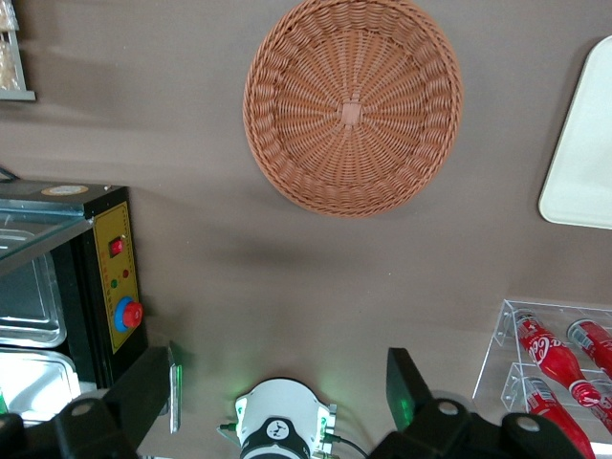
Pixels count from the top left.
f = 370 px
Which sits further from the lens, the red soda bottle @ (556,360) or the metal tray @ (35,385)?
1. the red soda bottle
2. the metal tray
2. the metal tray
